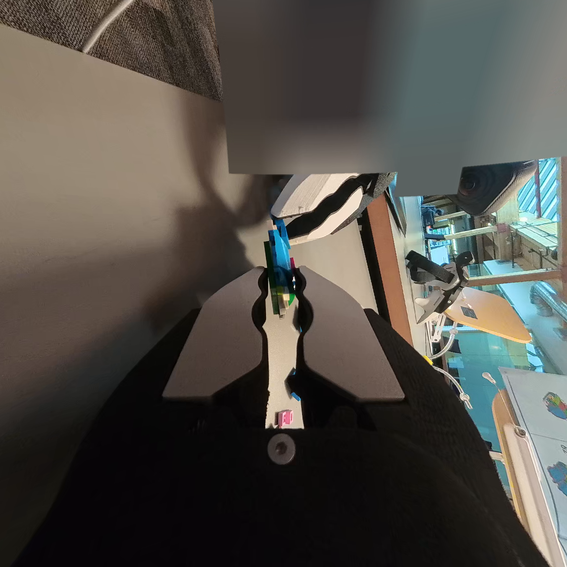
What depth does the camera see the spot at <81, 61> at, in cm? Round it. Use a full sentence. In camera coordinates, the spot at <81, 61> has a depth of 9 cm.
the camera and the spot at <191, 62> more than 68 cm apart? yes
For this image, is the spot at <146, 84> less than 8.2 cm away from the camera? no
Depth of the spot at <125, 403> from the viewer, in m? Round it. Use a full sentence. The camera is separated from the spot at <125, 403> by 0.06 m.
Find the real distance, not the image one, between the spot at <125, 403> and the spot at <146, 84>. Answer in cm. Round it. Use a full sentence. distance from the spot at <125, 403> to the spot at <146, 84> is roughly 14 cm
